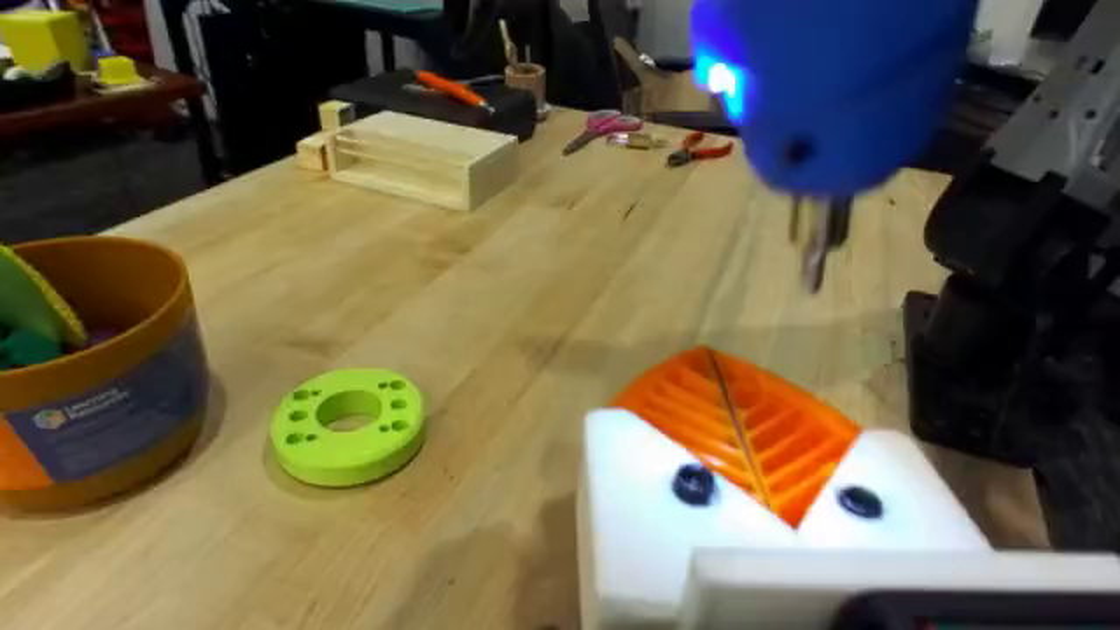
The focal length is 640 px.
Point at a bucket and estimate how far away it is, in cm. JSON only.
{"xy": [105, 394], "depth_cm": 30.3}
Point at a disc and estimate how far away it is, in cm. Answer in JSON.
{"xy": [347, 426], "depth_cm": 39.1}
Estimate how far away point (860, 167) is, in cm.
11.1
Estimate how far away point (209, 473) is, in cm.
35.8
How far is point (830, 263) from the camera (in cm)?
61.8
